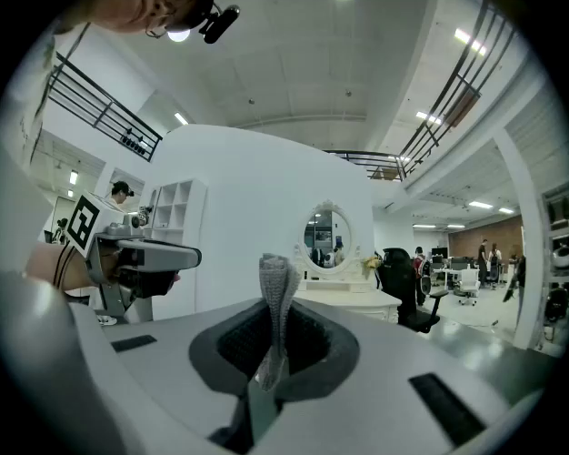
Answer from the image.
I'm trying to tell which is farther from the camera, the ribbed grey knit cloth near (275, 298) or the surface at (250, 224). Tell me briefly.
It would be the surface at (250, 224).
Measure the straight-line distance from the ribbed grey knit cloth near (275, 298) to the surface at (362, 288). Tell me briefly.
It's about 4.0 ft.
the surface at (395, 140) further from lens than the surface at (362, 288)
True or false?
True.
